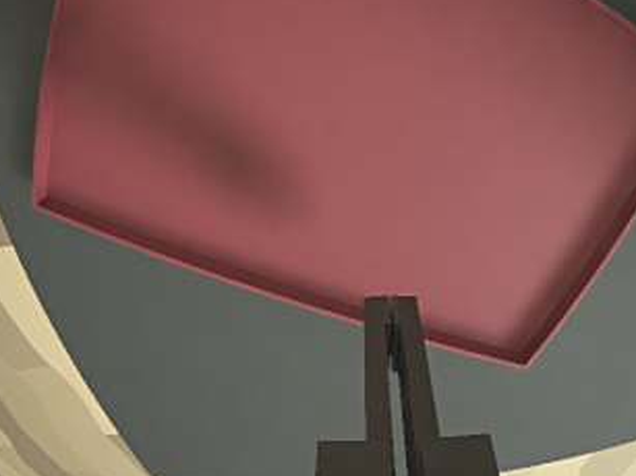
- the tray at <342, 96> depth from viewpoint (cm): 14
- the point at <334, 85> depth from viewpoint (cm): 14
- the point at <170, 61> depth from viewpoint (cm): 14
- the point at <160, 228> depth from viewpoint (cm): 17
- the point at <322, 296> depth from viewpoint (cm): 18
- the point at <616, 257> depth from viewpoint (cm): 17
